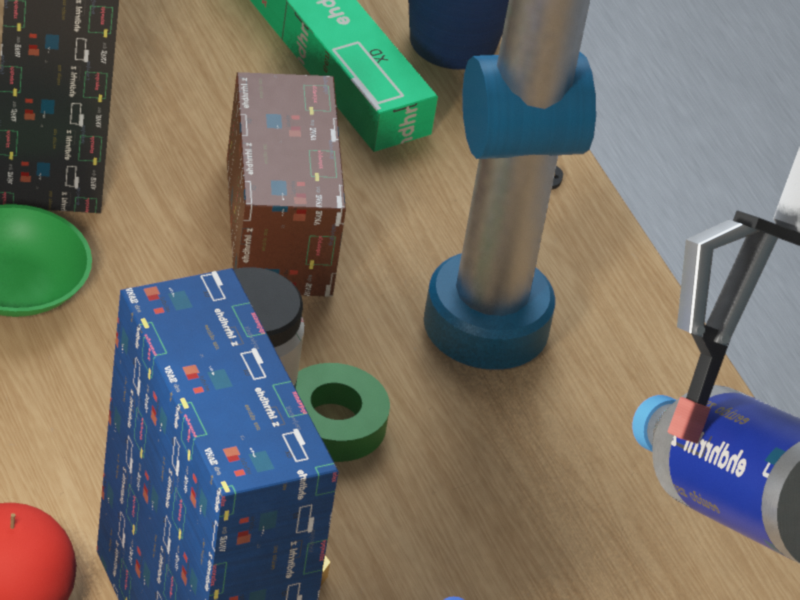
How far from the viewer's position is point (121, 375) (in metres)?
1.966

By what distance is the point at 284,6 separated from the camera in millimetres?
2422

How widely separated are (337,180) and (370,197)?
0.359 feet

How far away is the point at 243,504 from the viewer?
6.061 feet

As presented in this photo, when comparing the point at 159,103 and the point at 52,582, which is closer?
the point at 52,582

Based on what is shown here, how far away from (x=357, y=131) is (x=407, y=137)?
0.111 feet

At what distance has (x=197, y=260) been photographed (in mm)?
2273

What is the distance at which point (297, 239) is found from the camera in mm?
2226

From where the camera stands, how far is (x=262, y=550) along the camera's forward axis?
6.170ft

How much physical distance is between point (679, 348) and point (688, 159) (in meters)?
1.212

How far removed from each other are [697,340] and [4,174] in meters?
0.661

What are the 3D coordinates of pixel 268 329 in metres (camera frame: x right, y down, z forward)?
(-0.076, 0.017, 2.049)

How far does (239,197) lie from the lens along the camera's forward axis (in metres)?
2.242

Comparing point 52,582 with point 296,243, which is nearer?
point 52,582

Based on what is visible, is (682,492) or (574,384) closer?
(682,492)

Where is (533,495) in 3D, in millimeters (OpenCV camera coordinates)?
(81, 119, 2160)

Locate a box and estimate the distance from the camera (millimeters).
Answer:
(286, 178), 2225 millimeters

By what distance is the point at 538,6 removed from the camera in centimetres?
204.7
